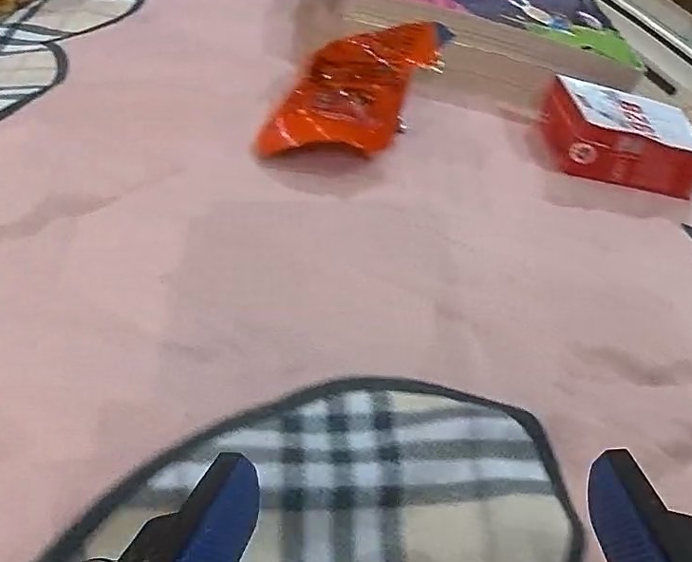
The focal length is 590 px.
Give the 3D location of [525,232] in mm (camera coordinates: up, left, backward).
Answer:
(20, -71, -225)

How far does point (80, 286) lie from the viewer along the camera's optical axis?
16.4 centimetres

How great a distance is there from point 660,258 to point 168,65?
0.244m

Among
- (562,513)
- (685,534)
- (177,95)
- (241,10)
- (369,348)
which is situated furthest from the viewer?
(241,10)

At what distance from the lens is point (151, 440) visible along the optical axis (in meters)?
0.139

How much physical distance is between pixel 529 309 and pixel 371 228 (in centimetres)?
6.2

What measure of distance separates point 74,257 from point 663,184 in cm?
26.7

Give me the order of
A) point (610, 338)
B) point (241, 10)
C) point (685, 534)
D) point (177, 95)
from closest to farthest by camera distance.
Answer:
point (685, 534) < point (610, 338) < point (177, 95) < point (241, 10)

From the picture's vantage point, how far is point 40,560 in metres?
0.113

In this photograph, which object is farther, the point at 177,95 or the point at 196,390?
the point at 177,95

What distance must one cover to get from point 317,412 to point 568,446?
7.6cm

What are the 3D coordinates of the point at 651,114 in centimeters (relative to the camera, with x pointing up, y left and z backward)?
(9.0, -15.8, -27.0)

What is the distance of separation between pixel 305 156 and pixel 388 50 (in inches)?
2.08

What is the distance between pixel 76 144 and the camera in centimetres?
20.5

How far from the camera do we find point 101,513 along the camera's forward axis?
0.124m

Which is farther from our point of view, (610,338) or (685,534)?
(610,338)

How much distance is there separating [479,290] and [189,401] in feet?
0.342

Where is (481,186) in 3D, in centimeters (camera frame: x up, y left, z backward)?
(4.0, -5.6, -23.9)

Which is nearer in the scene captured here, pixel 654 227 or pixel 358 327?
pixel 358 327

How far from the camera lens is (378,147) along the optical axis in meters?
0.226

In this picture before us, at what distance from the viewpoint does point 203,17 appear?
29.6cm

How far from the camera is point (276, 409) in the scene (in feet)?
0.499

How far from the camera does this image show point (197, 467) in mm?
136
